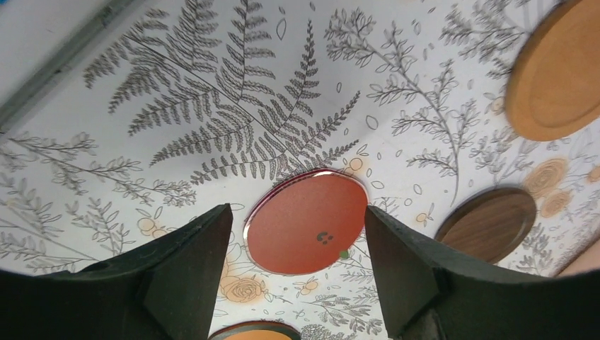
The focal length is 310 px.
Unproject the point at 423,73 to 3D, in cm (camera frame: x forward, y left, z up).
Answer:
(16.0, -6.4, 5.3)

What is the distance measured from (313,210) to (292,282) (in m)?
0.07

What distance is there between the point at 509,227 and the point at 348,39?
0.21 meters

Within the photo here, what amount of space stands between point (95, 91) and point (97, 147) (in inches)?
1.09

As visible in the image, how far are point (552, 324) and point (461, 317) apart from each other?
2.0cm

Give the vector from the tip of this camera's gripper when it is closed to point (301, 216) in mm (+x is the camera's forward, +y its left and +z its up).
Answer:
(43, -2, -8)

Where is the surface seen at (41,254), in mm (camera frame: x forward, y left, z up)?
(165, 143, -45)

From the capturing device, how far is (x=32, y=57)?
13.0 centimetres

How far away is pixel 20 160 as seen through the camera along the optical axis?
137 millimetres

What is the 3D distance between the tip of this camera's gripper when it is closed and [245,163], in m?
0.04

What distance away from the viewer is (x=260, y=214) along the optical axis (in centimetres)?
18.4

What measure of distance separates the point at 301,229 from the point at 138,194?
0.320 feet

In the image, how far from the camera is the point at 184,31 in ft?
0.41

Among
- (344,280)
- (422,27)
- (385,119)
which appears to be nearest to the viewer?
(422,27)

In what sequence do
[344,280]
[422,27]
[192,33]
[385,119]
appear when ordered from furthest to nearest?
[344,280] > [385,119] > [422,27] > [192,33]

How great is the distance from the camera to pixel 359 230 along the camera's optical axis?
8.28 inches

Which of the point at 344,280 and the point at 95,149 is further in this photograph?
the point at 344,280

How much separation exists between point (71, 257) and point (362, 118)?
181 mm

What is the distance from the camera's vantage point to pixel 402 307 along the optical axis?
0.09 metres

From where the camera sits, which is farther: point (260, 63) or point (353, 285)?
point (353, 285)

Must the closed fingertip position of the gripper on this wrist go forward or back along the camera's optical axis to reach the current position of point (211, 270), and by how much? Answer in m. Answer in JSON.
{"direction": "back", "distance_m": 0.033}

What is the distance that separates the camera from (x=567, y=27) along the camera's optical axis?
0.16 metres

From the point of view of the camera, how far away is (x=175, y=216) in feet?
0.56

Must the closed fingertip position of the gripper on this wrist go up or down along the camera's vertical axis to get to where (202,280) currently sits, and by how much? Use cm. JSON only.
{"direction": "down", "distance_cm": 1.8}

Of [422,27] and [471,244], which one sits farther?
[471,244]

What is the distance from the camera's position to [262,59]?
13.7 centimetres

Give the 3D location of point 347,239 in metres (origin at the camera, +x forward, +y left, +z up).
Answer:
(0.212, -0.032, -0.046)
